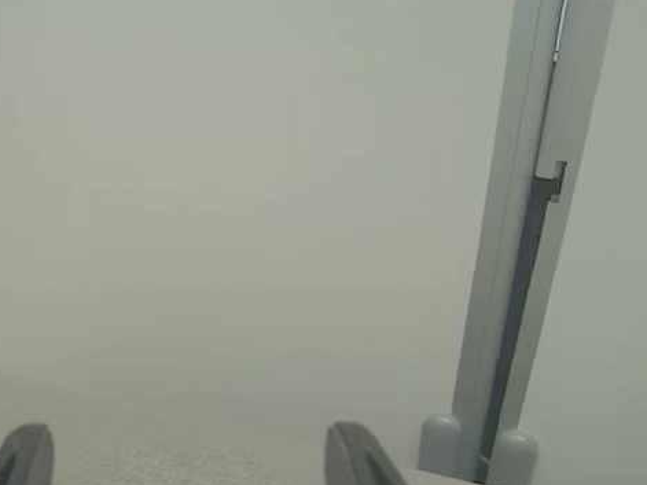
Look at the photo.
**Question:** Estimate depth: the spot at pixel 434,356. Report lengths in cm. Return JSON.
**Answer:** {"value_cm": 72.2}

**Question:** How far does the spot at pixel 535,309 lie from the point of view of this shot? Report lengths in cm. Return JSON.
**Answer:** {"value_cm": 67.9}

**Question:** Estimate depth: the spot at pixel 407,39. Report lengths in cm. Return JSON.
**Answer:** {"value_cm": 65.7}

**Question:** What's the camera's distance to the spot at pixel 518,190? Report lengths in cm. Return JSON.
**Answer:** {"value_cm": 66.2}

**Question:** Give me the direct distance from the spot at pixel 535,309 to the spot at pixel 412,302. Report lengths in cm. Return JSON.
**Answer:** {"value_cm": 11.0}

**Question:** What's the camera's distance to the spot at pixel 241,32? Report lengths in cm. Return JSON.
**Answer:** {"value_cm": 70.0}

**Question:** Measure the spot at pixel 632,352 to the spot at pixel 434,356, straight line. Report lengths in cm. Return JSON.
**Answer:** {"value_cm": 17.1}

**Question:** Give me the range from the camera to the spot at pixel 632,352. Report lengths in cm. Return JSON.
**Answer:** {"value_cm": 65.8}

